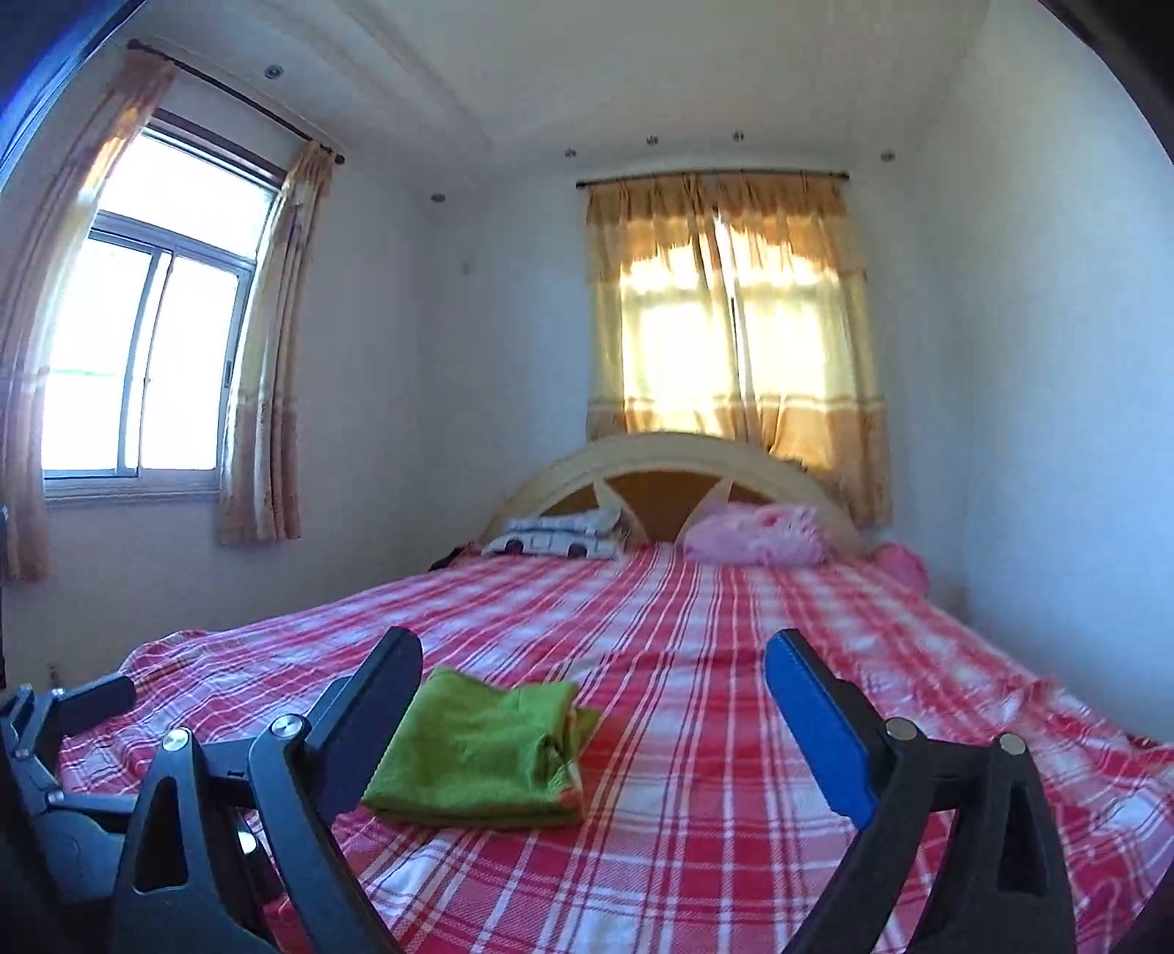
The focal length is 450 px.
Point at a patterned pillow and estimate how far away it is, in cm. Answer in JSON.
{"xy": [519, 541], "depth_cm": 189.3}
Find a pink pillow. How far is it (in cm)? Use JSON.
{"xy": [776, 534], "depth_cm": 157.0}
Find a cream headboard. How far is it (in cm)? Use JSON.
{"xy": [658, 478], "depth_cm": 208.7}
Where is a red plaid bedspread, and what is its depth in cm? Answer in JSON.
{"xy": [711, 839], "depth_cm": 29.2}
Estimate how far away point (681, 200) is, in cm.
202.9
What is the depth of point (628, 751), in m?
0.452
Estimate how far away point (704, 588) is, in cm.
123.5
